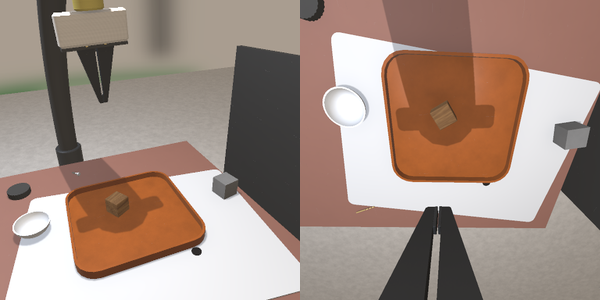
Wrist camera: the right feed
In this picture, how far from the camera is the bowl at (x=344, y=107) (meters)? 0.358m.
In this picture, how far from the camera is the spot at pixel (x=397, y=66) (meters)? 0.329m.
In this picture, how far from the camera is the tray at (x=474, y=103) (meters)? 0.365m.
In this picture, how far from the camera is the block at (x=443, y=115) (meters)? 0.333m.
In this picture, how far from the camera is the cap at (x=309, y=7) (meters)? 0.277m.
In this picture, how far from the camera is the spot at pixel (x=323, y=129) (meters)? 0.384m.
